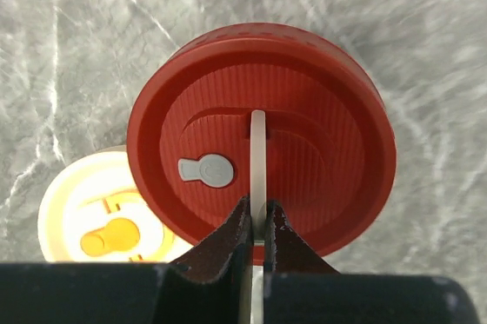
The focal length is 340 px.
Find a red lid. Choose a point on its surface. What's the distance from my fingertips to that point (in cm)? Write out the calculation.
Where the fingertips would meet: at (263, 206), depth ≈ 14.9 cm
Red lid: at (331, 152), depth ≈ 15.3 cm
Ahead = object depth - fingertip depth = 15.3 - 14.9 = 0.4 cm
Right of the fingertips ≈ 3.0 cm
Down from the fingertips ≈ -2.4 cm
Straight-line distance = √(ahead² + right² + down²) = √(0.4² + 3.0² + (-2.4)²) = 3.9 cm
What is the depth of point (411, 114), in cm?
28.9
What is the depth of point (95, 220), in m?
0.23
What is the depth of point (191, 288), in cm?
4.2
